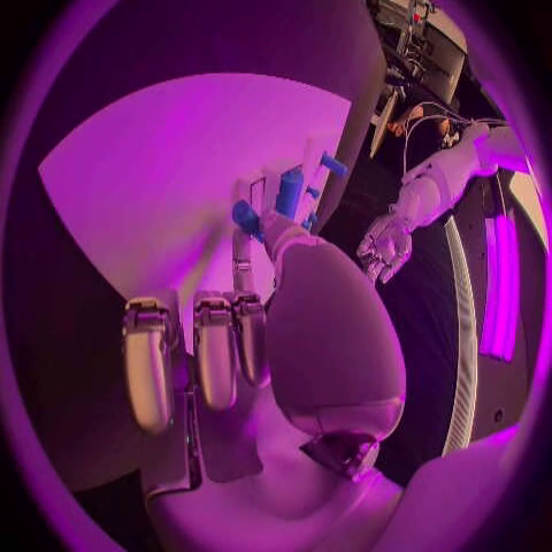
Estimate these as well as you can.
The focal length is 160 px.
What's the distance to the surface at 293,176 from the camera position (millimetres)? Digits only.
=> 141
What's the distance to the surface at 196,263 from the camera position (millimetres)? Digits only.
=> 128
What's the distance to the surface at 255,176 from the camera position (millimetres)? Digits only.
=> 123
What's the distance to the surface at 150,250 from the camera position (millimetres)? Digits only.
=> 83
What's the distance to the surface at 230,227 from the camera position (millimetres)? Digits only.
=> 144
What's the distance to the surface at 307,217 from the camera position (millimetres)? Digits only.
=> 324
